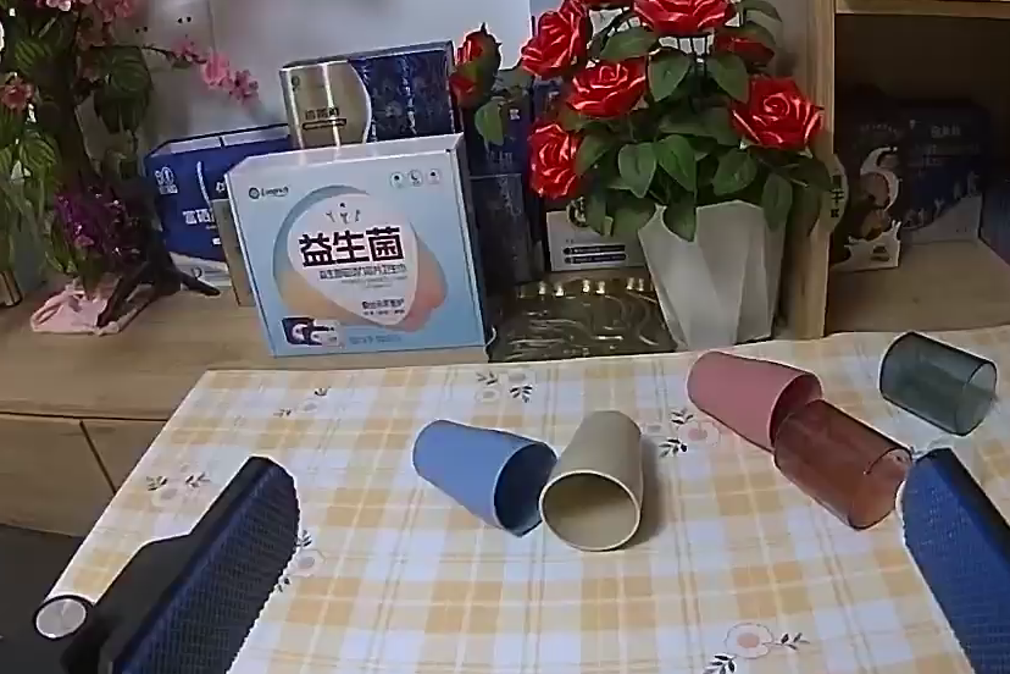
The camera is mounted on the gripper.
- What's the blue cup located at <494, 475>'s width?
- 6.3 cm wide.
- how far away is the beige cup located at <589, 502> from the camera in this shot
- Somewhere near 54.6 cm.
